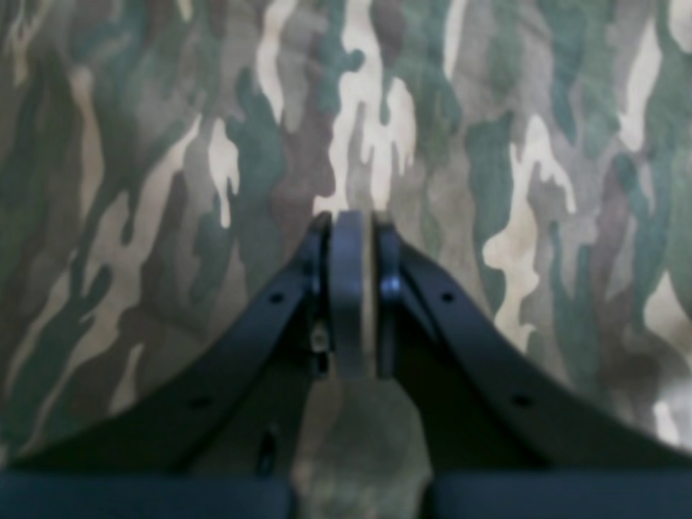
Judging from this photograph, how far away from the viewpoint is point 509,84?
170mm

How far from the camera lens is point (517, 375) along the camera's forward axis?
0.199 ft

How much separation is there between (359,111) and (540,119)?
0.256 ft

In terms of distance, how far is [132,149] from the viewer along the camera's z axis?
0.171 m

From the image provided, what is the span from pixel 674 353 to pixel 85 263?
244 mm

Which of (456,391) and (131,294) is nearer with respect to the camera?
(456,391)

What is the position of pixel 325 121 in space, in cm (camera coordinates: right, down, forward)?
(-0.9, -6.0, 17.3)

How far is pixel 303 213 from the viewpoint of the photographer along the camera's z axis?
0.169 meters

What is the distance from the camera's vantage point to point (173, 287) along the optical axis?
168mm

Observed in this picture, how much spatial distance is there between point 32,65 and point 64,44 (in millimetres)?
19

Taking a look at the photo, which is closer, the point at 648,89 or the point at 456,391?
the point at 456,391

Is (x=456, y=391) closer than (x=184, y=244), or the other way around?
(x=456, y=391)

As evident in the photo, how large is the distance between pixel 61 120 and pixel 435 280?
181 millimetres

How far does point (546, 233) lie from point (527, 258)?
1.3 centimetres

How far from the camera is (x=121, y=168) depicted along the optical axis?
6.76 inches

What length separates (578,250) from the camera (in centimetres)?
15.8

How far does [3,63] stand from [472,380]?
23.9 centimetres

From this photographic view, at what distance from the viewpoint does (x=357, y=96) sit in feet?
0.568

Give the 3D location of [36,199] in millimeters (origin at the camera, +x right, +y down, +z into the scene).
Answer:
(-133, -26, 175)

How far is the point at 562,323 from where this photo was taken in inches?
6.20

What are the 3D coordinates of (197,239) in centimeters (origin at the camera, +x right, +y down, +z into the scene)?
(-6.2, -0.8, 16.9)
